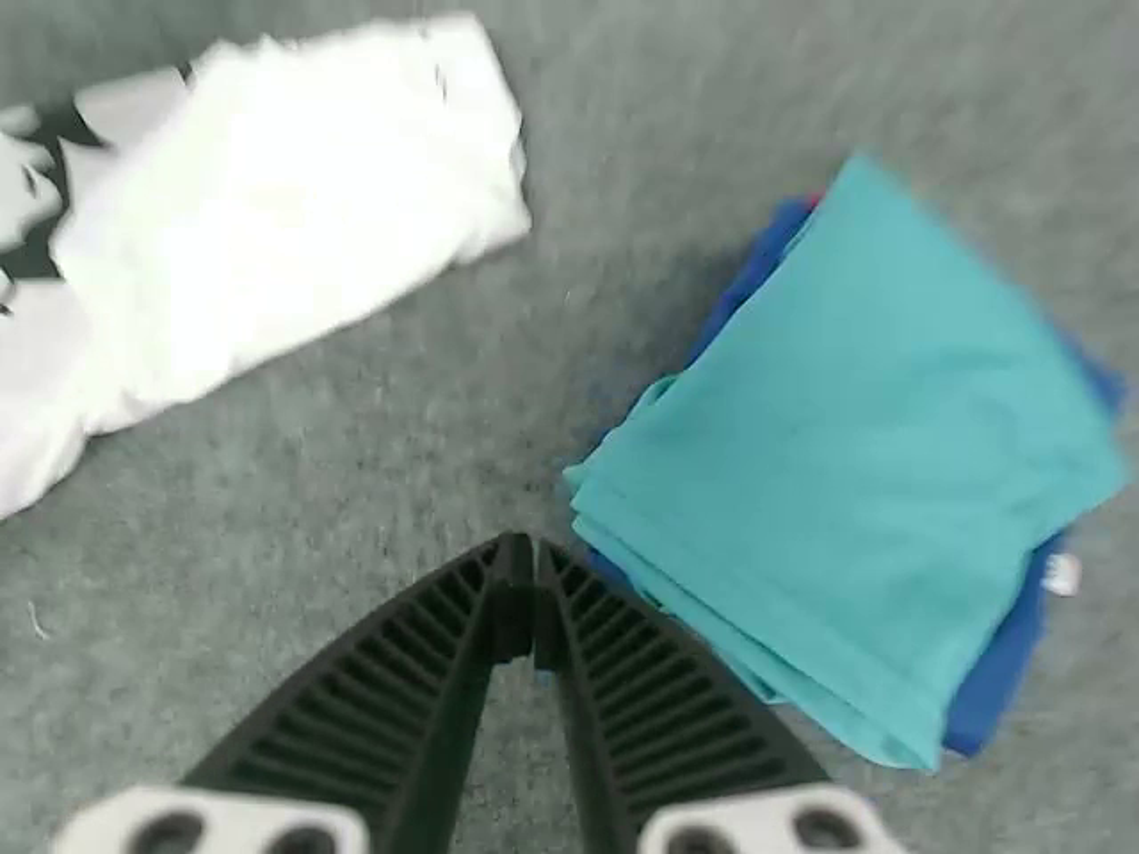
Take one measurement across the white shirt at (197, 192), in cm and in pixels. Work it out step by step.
True size ~ 12.2 cm
Edge pixels: (134, 77), (285, 353)
Size in the image = sqrt((285 - 134)**2 + (353 - 77)**2) = 315 px
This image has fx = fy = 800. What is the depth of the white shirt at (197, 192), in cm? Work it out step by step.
Distance from the camera = focal length * true size / size in the image = 800 * 12.2 / 315 = 31.0 cm
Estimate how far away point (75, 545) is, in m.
0.27
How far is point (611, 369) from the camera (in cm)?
31.0
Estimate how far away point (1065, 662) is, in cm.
31.3
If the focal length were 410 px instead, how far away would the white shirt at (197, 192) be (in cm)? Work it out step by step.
Distance from the camera = focal length * true size / size in the image = 410 * 12.2 / 315 = 15.9 cm
